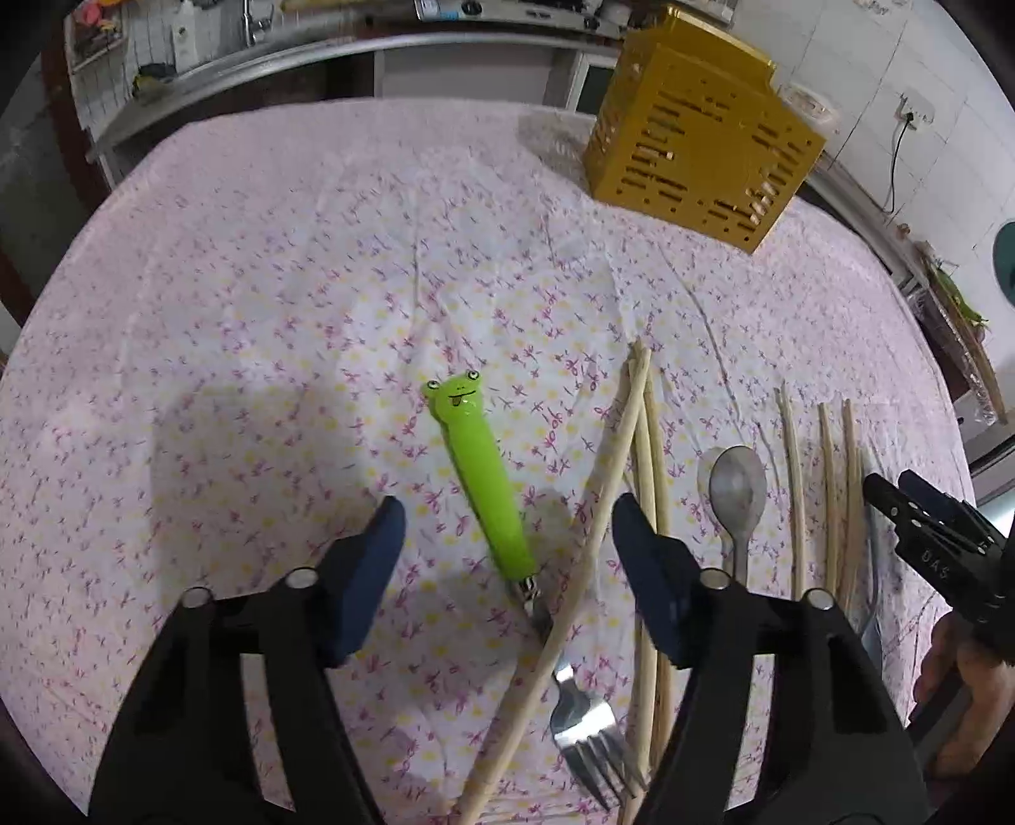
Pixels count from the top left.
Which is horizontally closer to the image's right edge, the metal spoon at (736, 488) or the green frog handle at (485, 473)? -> the metal spoon
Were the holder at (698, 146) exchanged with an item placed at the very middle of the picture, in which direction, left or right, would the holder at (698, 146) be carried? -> left
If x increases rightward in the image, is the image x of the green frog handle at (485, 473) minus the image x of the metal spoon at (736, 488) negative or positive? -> negative
